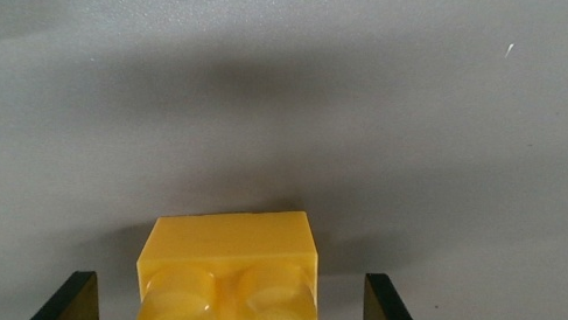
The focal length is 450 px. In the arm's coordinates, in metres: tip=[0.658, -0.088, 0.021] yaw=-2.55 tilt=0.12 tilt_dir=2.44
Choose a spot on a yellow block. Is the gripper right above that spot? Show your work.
Yellow block: at (229, 284)
Spot straight below the gripper: (233, 283)
Offset right in the picture ≈ -0.001 m
Offset up in the picture ≈ 0.006 m
Picture right, in the arm's axes = (cos(yaw), sin(yaw)) = (cos(-2.55), sin(-2.55)) = (-0.830, -0.558)
Picture up, in the arm's axes = (-sin(yaw), cos(yaw)) = (0.558, -0.830)
Move = offset right × picture right + offset up × picture up = -0.001 × (-0.830, -0.558) + 0.006 × (0.558, -0.830) = (0.004, -0.004) m
Goal = tip + move = (0.658, -0.088) + (0.004, -0.004) = (0.662, -0.092) m
Length of the move = √(0.004² + (-0.004)²) = 0.006 m
Lined up (within 0.02 m)? 0.006 < 0.02, so yes
